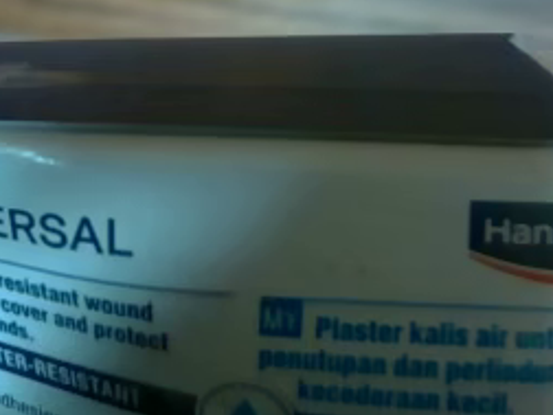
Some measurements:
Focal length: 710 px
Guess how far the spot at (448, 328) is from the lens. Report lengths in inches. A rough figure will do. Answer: Roughly 2 inches from the viewpoint.
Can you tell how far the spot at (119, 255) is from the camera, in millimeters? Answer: It's 50 millimeters away.
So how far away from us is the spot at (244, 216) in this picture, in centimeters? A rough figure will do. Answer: Maybe 5 centimeters.
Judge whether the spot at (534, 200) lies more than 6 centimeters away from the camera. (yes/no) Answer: No
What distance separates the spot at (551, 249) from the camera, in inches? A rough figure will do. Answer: 2 inches.
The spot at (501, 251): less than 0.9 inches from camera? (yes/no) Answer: No
